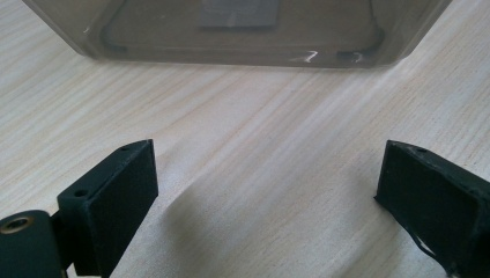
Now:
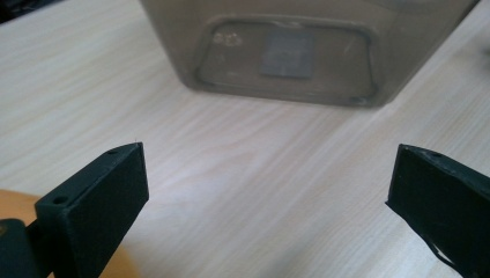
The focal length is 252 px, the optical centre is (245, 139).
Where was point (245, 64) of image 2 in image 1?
[178, 14]
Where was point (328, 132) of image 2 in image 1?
[301, 112]
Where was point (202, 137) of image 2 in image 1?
[96, 132]
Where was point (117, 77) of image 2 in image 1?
out of view
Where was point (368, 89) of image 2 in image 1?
[368, 38]
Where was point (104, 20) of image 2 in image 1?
out of view
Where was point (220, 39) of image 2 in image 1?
out of view
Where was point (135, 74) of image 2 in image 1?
[18, 41]
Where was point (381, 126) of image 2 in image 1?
[393, 97]
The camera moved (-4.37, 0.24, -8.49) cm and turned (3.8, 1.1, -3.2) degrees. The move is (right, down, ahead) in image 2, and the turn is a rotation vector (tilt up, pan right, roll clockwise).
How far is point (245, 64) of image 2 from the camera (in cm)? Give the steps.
In image 1: (178, 14)
Lens distortion: small
With the camera's turn undone = (178, 14) rotated by (-3.8, -1.1, 3.2) degrees = (181, 30)
Shift in x = 181 - 245 = -64 px
Pixels from centre = 181 - 245 = -64 px
Depth = (focal length · move right - pixels from centre · move ahead) / shift = (252 · (-4.37) - (-64) · (-8.49)) / (-64) = (-1101.24 - 543.36) / (-64) = -1644.6 / (-64) = 25.7 cm
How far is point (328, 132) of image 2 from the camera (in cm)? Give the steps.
In image 1: (301, 112)
Lens distortion: small
With the camera's turn undone = (301, 112) rotated by (-3.8, -1.1, 3.2) degrees = (297, 132)
Shift in x = 297 - 328 = -31 px
Pixels from centre = 297 - 245 = 52 px
Depth = (focal length · move right - pixels from centre · move ahead) / shift = (252 · (-4.37) - 52 · (-8.49)) / (-31) = (-1101.24 - (-441.48)) / (-31) = -659.76 / (-31) = 21.3 cm
